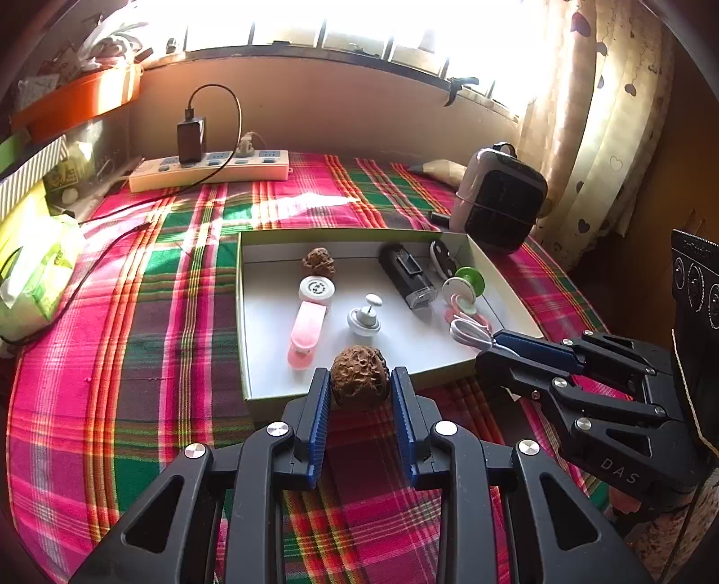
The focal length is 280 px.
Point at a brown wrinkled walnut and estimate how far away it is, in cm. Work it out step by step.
Position in the image: (359, 376)
Edge pixels: (330, 378), (389, 375)
Apparent size = √((389 - 330)² + (378 - 375)²) = 59 px
True size ≈ 2.5 cm
Depth = focal length · true size / apparent size = 280 · 2.5 / 59 = 11.9 cm
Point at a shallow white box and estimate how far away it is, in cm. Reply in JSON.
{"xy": [359, 233], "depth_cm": 24.8}
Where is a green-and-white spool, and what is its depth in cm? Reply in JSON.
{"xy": [464, 285], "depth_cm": 23.2}
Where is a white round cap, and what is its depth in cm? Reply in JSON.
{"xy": [317, 288], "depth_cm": 20.6}
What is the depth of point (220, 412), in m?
0.147
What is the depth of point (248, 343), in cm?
18.2
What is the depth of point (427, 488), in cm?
6.6
